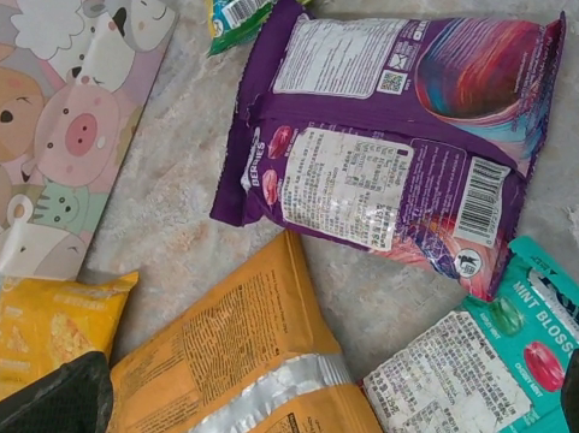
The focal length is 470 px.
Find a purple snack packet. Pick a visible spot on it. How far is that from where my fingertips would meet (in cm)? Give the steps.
Where the fingertips would meet: pixel (338, 377), depth ≈ 9.5 cm
Purple snack packet: pixel (387, 137), depth ≈ 21.0 cm
Ahead = object depth − fingertip depth = 21.0 − 9.5 = 11.5 cm
Right of the fingertips ≈ 2.4 cm
Down from the fingertips ≈ -6.5 cm
Straight-line distance = √(ahead² + right² + down²) = √(11.5² + 2.4² + (-6.5)²) = 13.4 cm
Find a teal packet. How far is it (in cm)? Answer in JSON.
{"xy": [464, 402], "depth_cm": 18.3}
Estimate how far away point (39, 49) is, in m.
0.27
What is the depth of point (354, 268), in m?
0.24
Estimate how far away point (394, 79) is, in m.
0.22
